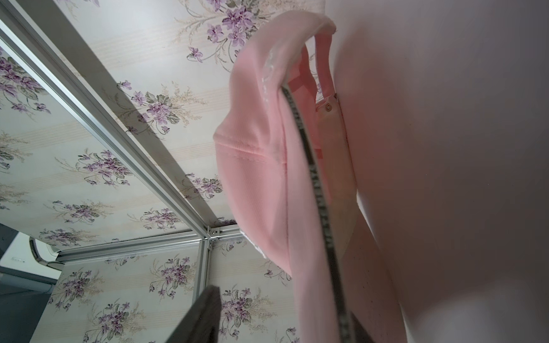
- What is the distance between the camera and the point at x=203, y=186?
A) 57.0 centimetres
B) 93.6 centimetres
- A
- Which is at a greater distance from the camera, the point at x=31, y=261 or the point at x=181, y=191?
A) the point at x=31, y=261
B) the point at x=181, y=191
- A
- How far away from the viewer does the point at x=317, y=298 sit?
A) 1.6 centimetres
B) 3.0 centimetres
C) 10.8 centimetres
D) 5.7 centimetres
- D
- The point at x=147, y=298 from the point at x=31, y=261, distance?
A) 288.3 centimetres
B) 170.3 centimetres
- B
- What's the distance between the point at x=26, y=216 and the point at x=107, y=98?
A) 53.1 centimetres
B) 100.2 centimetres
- A
